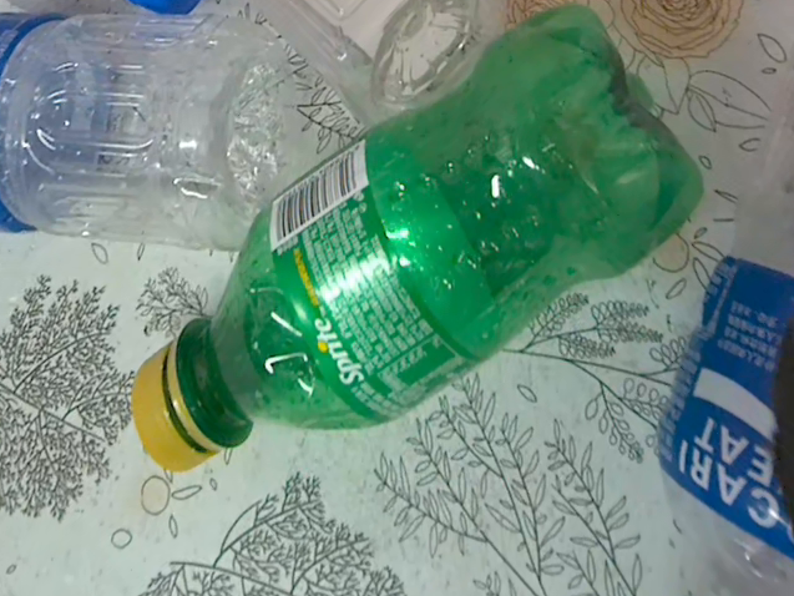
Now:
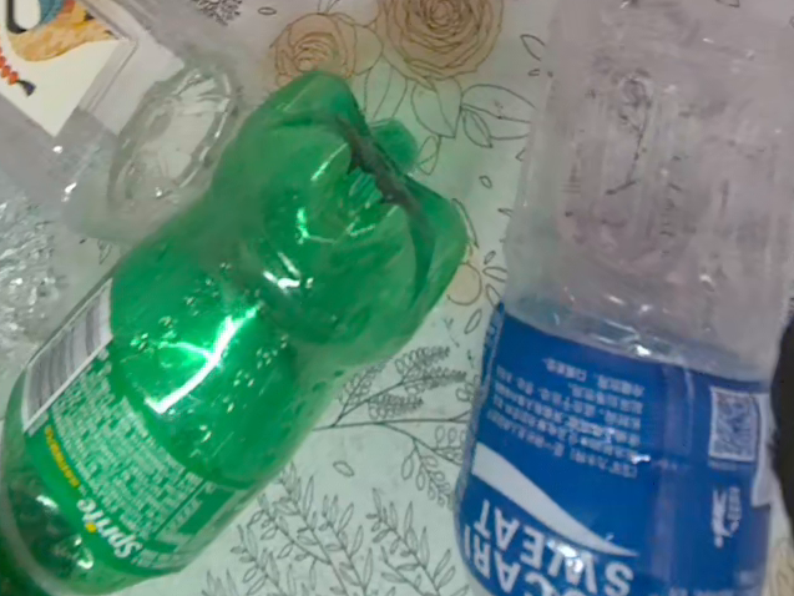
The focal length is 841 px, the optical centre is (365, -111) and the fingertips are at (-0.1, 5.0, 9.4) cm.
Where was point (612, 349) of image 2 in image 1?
out of view
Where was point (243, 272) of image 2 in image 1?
[500, 156]
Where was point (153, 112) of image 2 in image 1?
[412, 13]
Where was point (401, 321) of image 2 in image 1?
[637, 242]
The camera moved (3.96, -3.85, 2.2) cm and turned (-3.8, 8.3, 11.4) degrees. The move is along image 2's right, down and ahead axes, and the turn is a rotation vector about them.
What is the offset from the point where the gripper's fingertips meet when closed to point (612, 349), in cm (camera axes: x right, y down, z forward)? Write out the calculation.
Match in image 1: out of view, so can't triangulate
Estimated depth ≈ 16.7 cm
Right of the camera ≈ 4.9 cm
Down from the camera ≈ 8.6 cm
From the fingertips = (right, down, depth) - fingertips = (4.9, 8.6, 16.7) - (-0.1, 5.0, 9.4) = (5.0, 3.6, 7.3) cm
Between the fingers? no
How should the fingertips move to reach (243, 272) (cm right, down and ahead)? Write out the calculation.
Match in image 1: (500, 156)
Lens distortion: small
With the camera's turn undone = (500, 156) rotated by (3.8, -8.3, -11.4) degrees = (419, 73)
Disparity in y = 73 - 272 = -199 px
Pixels from centre = 73 - (-111) = 184 px
Depth = (focal length * move down - pixels from centre * move ahead) / disparity = (841 * (-3.85) - 184 * 2.2) / (-199) = (-3237.85 - 404.8) / (-199) = -3642.65 / (-199) = 18.3 cm
Right of the camera ≈ -2.6 cm
Down from the camera ≈ 7.8 cm
From the fingertips = (right, down, depth) - fingertips = (-2.6, 7.8, 18.3) - (-0.1, 5.0, 9.4) = (-2.5, 2.8, 8.9) cm
Between the fingers? no
